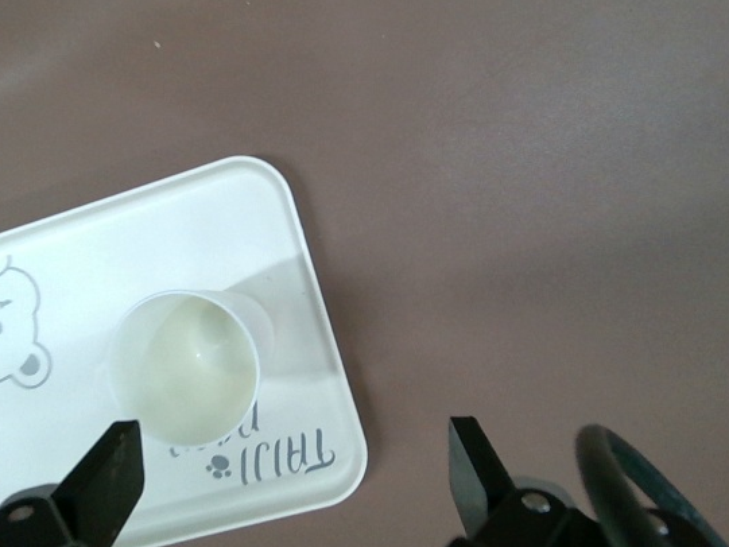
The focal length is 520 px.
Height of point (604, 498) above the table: 0.219 metres
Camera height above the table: 0.323 metres
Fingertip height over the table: 0.162 metres
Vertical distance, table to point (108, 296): 0.000 metres
